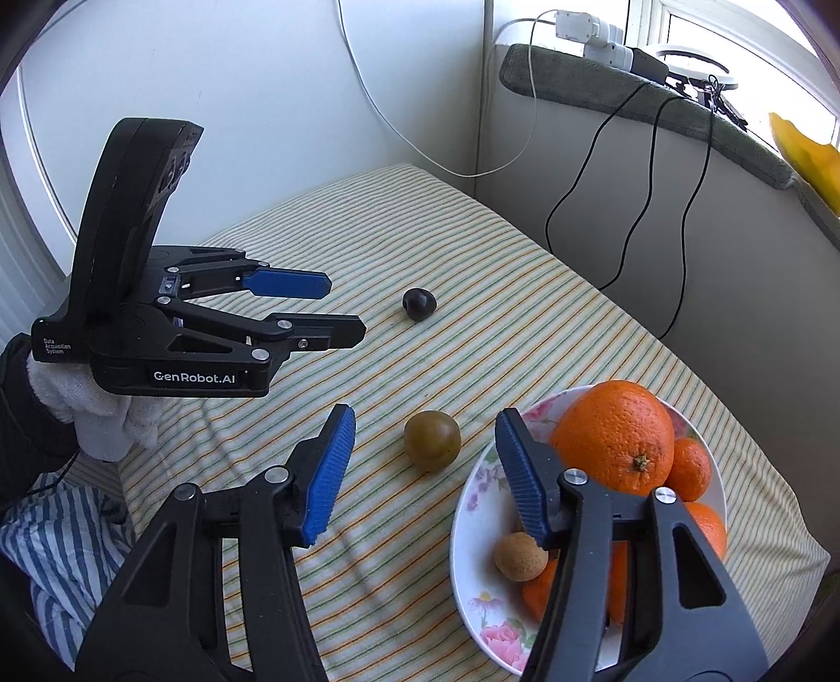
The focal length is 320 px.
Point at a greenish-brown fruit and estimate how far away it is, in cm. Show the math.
Location: (432, 439)
Endpoints: (403, 444), (461, 438)
Size in the image = sqrt((461 - 403)^2 + (444 - 438)^2) = 58 px
True size: about 3.1 cm
Depth = focal length * true size / size in the image = 320 * 3.1 / 58 = 17.1 cm
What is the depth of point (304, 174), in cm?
36.1
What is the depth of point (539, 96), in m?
0.331
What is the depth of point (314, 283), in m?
0.199
